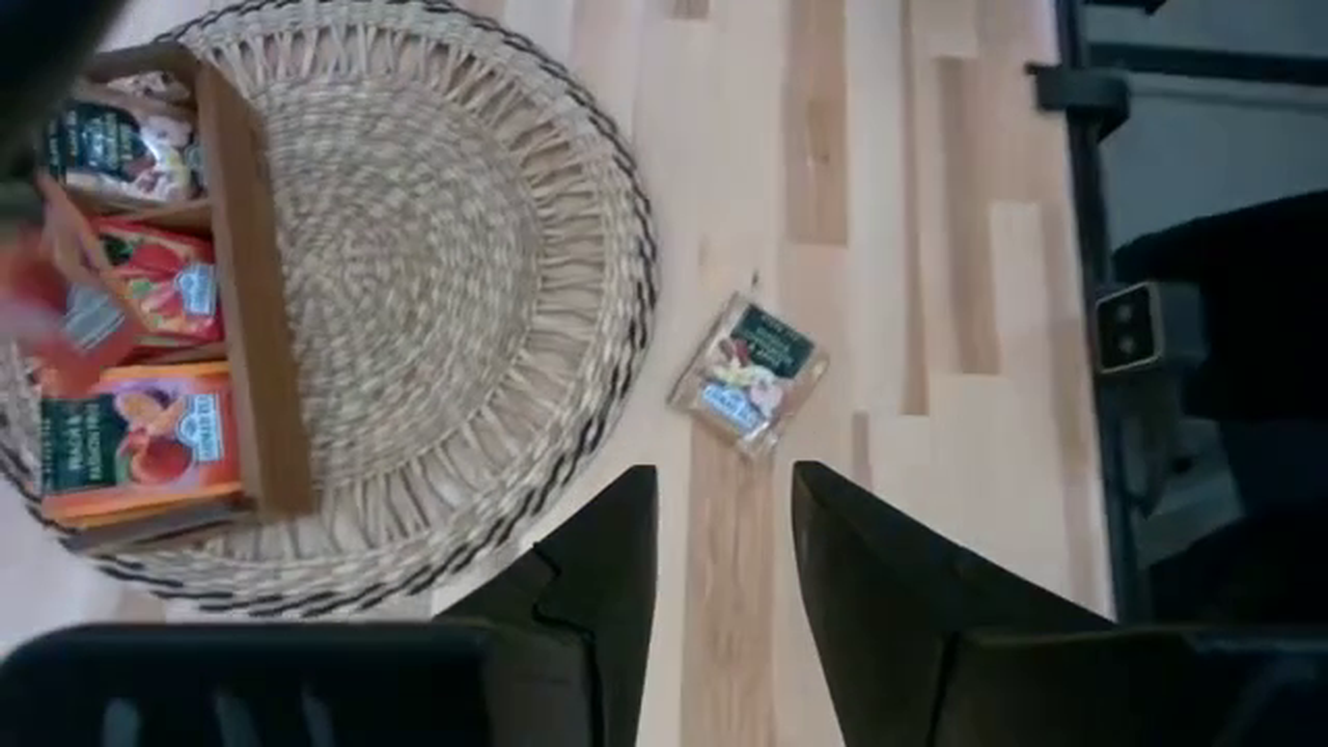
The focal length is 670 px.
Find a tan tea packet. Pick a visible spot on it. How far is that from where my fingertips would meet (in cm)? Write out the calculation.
Where the fingertips would meet: at (730, 497), depth ≈ 11.0 cm
Tan tea packet: at (743, 386), depth ≈ 37.4 cm
Ahead = object depth − fingertip depth = 37.4 − 11.0 = 26.4 cm
Right of the fingertips ≈ 3.2 cm
Down from the fingertips ≈ -1.5 cm
Straight-line distance = √(ahead² + right² + down²) = √(26.4² + 3.2² + (-1.5)²) = 26.6 cm
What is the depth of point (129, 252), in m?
0.32
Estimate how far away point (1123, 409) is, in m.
0.37
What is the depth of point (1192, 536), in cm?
75.7
